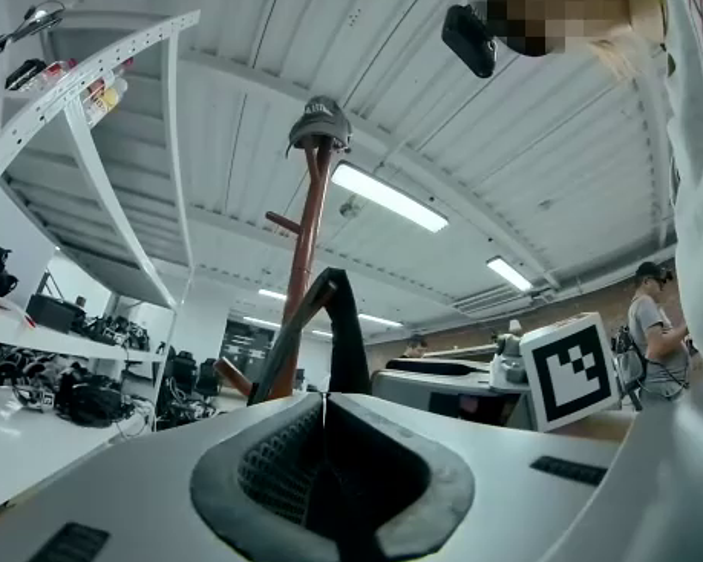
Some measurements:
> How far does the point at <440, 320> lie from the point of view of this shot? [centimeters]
approx. 519 centimeters
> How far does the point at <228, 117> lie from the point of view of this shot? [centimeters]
approx. 154 centimeters
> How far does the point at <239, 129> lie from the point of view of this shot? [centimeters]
approx. 166 centimeters
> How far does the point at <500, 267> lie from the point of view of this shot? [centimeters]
approx. 276 centimeters
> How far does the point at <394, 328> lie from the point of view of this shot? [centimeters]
approx. 515 centimeters
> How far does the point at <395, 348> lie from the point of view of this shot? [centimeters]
approx. 492 centimeters
